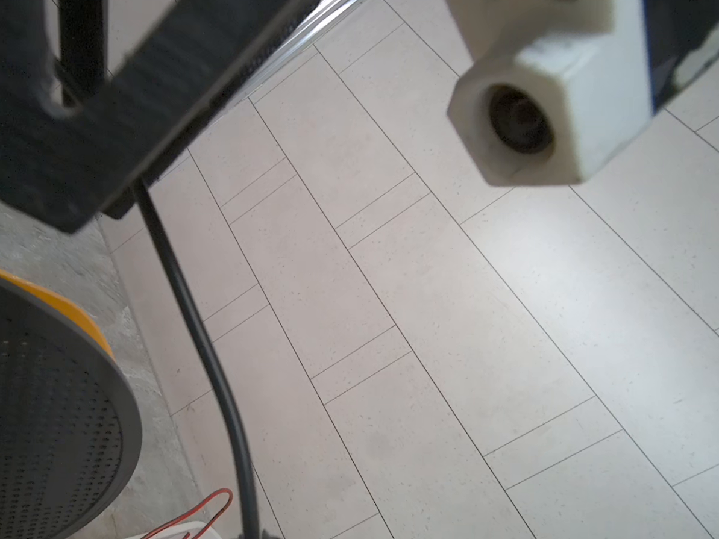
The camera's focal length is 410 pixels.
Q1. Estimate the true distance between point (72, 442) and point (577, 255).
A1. Straight line: 560 millimetres.

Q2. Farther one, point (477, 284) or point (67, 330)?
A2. Point (477, 284) is further away.

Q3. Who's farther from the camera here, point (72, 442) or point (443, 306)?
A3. The farther one is point (443, 306).

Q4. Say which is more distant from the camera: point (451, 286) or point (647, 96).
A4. The more distant is point (451, 286).

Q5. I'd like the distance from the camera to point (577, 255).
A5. Looks like 559 millimetres.

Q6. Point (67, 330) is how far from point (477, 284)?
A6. 512 millimetres or so.

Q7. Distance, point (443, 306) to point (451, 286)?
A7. Straight line: 26 millimetres.

